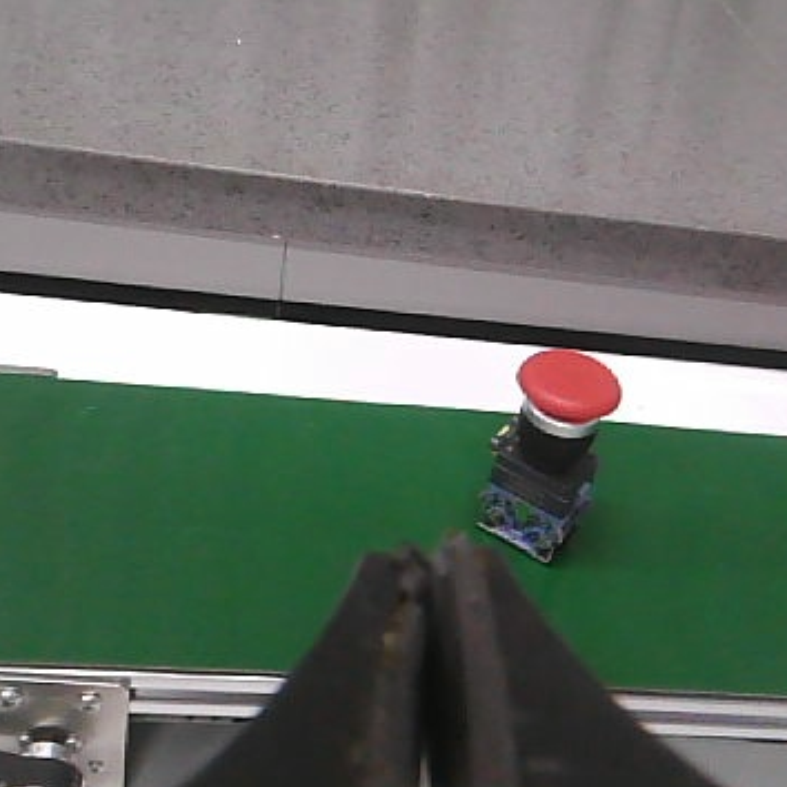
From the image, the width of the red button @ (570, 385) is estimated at 1.4 inches.
